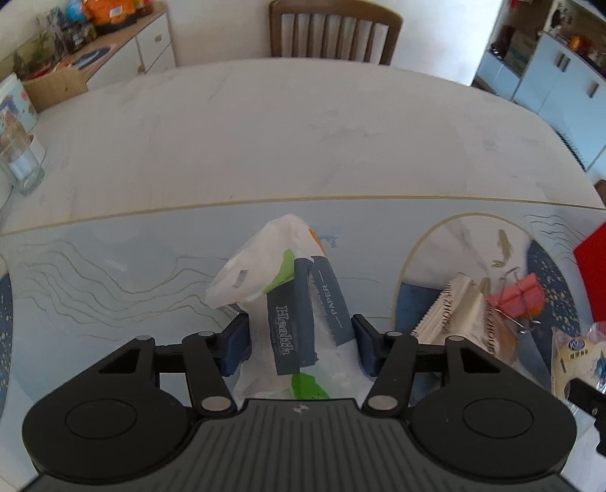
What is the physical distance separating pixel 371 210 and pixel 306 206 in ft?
0.15

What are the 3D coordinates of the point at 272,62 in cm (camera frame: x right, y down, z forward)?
(-4.3, -25.0, 31.1)

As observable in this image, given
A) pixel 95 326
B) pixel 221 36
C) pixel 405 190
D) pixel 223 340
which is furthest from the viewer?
pixel 221 36

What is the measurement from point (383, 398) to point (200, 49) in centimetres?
102.0

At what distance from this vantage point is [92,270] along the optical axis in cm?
17.7

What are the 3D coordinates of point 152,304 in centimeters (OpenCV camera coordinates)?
(-10.4, 3.6, 17.0)

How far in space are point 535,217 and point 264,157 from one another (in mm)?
265

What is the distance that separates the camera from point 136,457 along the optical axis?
0.04 m

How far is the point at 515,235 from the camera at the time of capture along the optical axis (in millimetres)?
197

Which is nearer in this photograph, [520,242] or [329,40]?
[520,242]

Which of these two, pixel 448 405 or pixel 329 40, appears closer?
pixel 448 405

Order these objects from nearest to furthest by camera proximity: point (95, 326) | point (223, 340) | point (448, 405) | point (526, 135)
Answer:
point (448, 405), point (223, 340), point (95, 326), point (526, 135)

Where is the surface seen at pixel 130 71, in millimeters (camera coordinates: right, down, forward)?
(-425, -436, 480)

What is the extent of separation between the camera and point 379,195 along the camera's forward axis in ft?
0.67

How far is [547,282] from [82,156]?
0.48 m

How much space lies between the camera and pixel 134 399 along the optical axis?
53 millimetres

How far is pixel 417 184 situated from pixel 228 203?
0.15 m

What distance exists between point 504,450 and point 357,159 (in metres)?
0.22

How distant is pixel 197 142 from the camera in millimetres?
222

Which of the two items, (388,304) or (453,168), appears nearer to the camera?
(388,304)

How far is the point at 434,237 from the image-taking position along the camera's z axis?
0.624 feet

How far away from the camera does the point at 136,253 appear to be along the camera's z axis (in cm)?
18.3

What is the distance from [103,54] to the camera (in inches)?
14.49
